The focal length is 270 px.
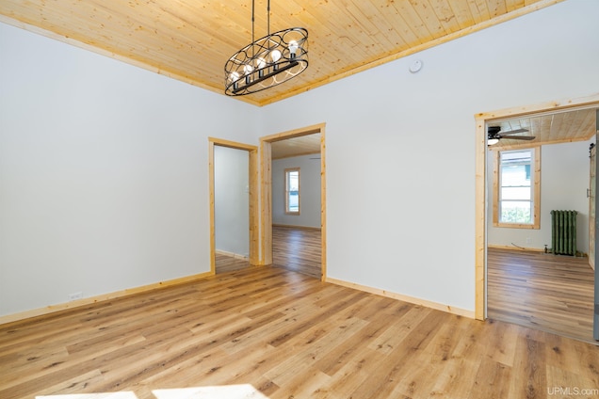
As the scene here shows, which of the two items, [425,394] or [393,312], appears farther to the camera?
[393,312]

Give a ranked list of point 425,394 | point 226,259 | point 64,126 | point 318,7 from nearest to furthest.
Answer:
1. point 425,394
2. point 318,7
3. point 64,126
4. point 226,259

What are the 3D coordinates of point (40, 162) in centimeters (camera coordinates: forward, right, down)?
(283, -274, -39)

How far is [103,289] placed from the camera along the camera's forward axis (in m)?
3.21

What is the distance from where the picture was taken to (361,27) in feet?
9.21

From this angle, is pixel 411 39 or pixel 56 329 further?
pixel 411 39

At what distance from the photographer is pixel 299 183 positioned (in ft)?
33.7

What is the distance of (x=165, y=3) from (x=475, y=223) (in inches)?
145

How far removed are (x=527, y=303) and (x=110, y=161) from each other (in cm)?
526

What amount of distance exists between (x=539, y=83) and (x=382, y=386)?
9.56 ft

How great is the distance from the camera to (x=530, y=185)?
20.2 feet

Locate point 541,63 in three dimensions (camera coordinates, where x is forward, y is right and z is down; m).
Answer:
(2.42, 2.21, -1.24)

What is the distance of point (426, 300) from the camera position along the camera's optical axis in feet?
9.98

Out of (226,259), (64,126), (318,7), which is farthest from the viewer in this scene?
(226,259)

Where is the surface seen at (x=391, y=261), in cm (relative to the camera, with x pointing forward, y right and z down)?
(333, 115, 78)

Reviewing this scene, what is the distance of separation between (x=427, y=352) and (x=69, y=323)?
11.0ft

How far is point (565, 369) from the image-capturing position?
1.89 m

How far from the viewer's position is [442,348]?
7.13ft

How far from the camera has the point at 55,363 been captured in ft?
6.56

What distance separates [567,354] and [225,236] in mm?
5235

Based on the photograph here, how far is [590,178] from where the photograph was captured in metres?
5.05

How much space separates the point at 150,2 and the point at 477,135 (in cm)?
341

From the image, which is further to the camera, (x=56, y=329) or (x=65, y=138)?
(x=65, y=138)
